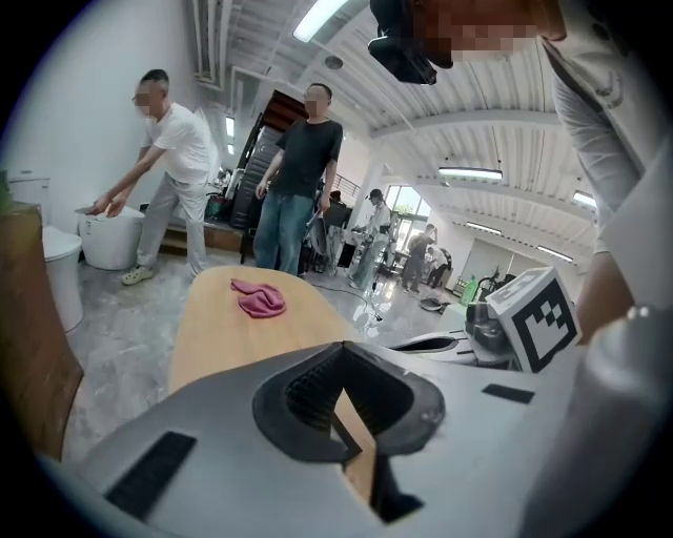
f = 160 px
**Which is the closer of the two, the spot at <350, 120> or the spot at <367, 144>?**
the spot at <350, 120>

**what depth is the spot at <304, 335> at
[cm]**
~40 cm

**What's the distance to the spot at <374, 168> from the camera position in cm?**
~287 cm

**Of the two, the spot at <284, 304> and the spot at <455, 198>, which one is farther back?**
the spot at <455, 198>

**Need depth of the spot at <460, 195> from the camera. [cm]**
~355 cm

